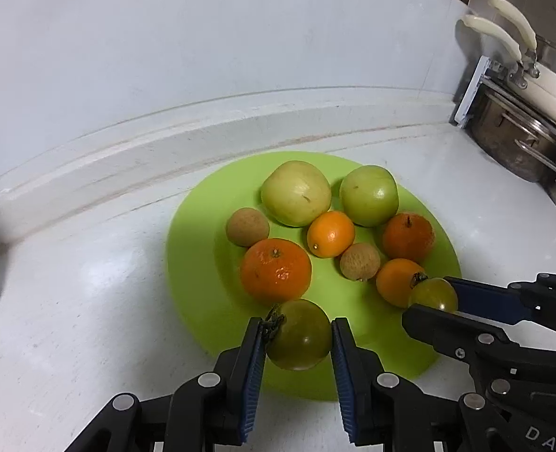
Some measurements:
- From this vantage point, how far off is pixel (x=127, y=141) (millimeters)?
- about 226mm
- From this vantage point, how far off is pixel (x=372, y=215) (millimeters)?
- about 213mm
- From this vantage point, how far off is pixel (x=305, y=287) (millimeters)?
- about 171mm
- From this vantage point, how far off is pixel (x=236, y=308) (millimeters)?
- about 166mm
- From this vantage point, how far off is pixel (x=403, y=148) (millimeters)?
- about 365mm
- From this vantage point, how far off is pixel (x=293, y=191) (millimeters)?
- about 199mm
